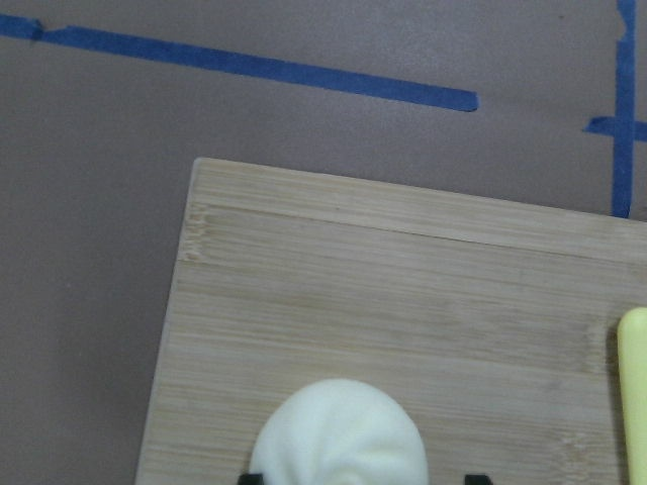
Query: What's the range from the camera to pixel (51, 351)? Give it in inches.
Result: 7.1 inches
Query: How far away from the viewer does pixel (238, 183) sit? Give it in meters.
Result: 0.183 meters
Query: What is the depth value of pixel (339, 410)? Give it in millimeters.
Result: 155 millimeters
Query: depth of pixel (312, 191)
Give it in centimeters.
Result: 18.5 centimeters
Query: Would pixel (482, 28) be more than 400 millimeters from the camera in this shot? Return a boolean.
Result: false
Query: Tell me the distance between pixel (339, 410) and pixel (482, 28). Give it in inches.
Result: 7.2 inches
